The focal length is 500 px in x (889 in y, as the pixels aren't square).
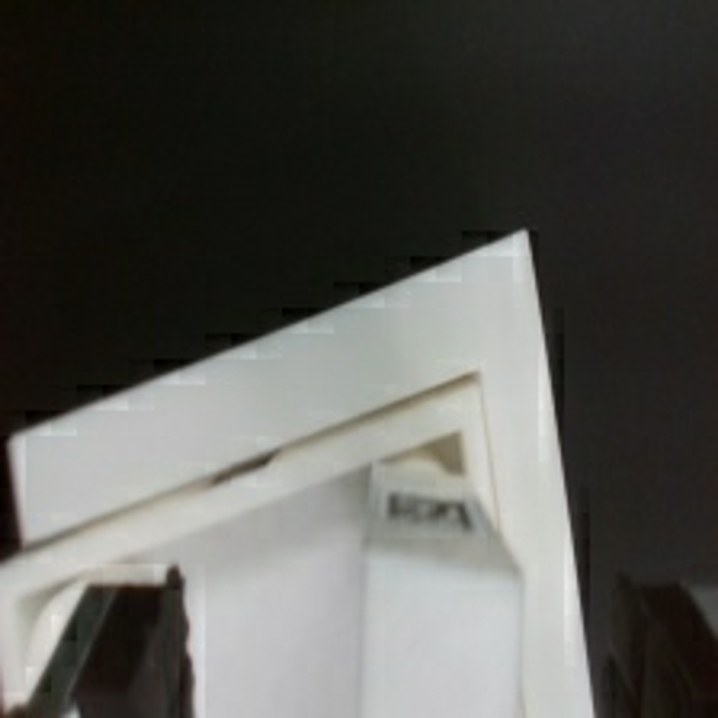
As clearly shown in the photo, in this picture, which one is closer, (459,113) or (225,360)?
(225,360)

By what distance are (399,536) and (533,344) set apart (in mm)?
70

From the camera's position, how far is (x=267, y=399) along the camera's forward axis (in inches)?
6.53

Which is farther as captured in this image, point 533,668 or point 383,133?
point 383,133

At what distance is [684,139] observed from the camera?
0.183 m

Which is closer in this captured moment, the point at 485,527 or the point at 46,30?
the point at 485,527

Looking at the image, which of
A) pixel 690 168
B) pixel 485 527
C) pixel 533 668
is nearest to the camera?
pixel 485 527

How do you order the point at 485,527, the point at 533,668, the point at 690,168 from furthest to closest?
the point at 690,168
the point at 533,668
the point at 485,527

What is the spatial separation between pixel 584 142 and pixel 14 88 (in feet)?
0.710

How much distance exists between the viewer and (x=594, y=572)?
18.7 centimetres

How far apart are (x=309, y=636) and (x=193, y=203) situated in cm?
10.2

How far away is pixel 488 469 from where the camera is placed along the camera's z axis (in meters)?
0.162

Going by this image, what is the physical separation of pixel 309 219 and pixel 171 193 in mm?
53

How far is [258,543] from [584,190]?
142 millimetres

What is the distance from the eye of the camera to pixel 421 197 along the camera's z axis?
18.9cm

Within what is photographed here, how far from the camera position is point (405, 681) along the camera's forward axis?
0.101 m

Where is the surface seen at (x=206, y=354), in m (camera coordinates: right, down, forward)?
(-0.060, 0.000, 0.194)

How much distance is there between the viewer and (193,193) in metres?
0.193

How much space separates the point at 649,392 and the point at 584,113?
0.203 feet

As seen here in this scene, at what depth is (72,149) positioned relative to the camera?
0.195 metres

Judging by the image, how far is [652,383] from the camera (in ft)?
0.608

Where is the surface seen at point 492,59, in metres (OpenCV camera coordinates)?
(0.047, -0.061, 0.187)

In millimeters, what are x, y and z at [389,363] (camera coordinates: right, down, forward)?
(8, 2, 163)
